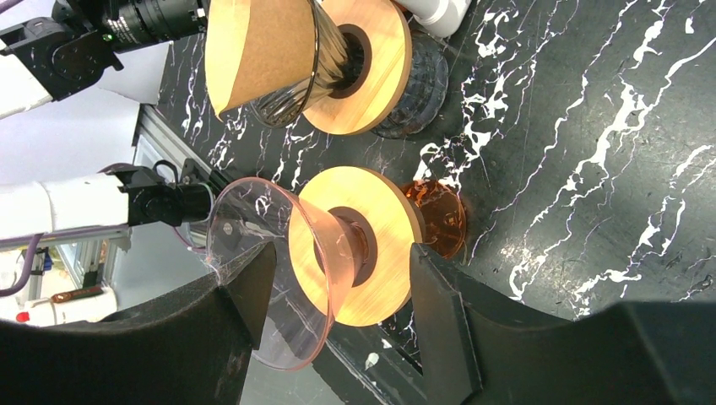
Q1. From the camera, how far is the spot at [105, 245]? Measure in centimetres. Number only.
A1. 92.9

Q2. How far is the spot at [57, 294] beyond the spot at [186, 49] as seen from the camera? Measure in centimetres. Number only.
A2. 17.9

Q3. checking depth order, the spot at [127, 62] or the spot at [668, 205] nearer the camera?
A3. spot at [668, 205]

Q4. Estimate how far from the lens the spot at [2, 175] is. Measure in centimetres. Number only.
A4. 63.7

